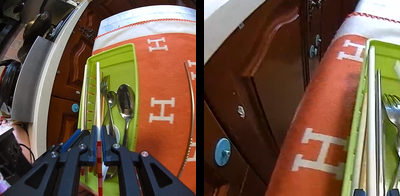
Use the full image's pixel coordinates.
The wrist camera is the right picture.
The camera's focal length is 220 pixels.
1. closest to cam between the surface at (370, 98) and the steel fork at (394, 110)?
surface at (370, 98)
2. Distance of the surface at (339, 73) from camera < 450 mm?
yes
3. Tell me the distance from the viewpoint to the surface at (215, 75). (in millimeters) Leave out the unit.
247
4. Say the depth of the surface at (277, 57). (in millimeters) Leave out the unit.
427
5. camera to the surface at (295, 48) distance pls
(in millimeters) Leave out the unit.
514
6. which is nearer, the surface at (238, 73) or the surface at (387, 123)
surface at (387, 123)
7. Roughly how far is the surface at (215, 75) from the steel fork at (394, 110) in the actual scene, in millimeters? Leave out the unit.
201
